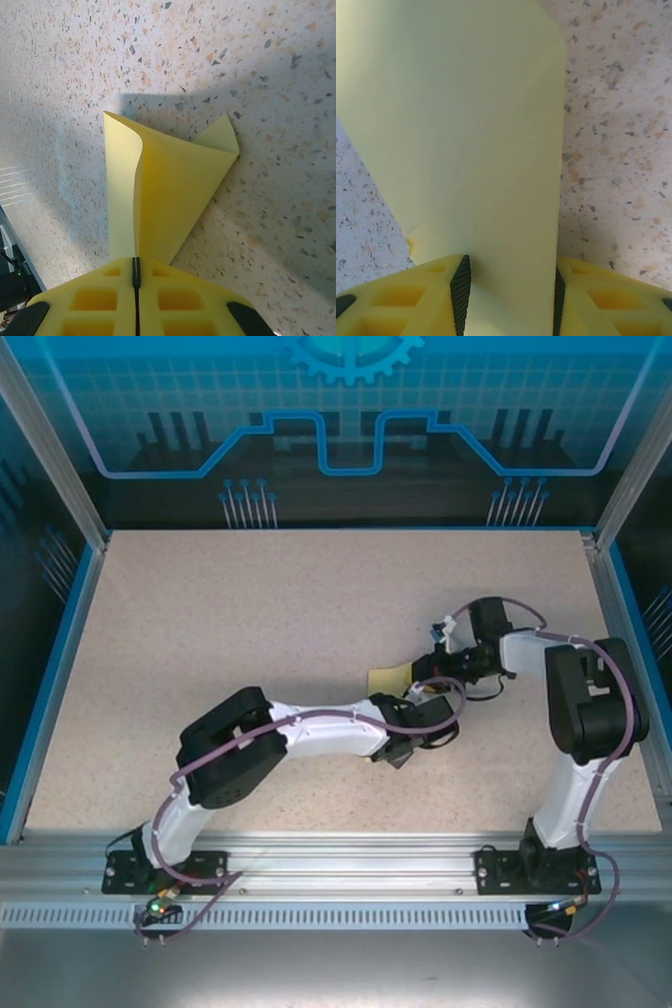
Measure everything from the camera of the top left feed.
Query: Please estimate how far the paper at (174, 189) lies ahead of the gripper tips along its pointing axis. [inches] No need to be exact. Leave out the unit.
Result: 1
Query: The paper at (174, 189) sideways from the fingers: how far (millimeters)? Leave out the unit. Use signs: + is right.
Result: +14
